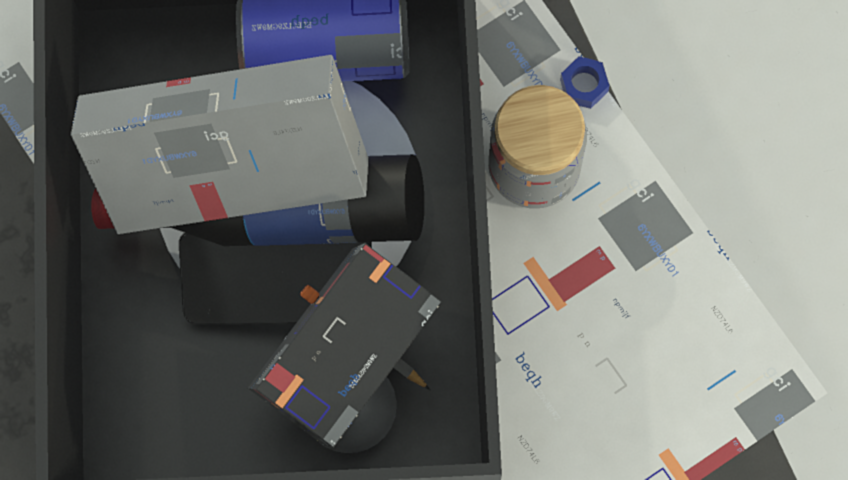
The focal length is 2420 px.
> Compare the depth of the surface at [301, 32] and the surface at [762, 229]; which is closer to the camera?
the surface at [301, 32]
> please estimate depth for the box at pixel [345, 345]
In m, please. A rough figure will do.
1.6 m
> Depth of the jar at pixel [537, 146] from the viewer, in m? A rough figure will do.
1.7 m
> At what distance from the camera does the surface at [834, 209] appear, in m? A rough figure will do.
2.5 m
